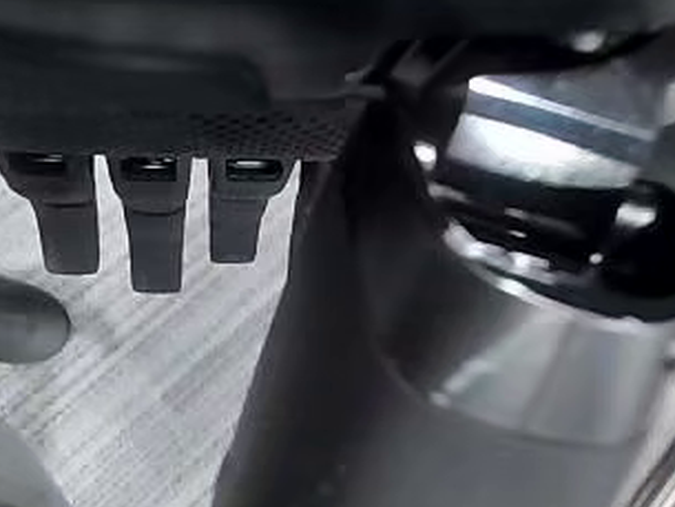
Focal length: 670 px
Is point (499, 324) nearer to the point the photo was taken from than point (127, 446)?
Yes
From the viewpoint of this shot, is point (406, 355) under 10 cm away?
Yes
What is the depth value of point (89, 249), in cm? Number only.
16.7
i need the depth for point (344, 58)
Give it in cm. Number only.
6.3
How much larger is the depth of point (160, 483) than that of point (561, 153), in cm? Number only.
55.3
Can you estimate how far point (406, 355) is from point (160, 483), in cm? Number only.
62.2
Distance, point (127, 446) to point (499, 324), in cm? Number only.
61.2
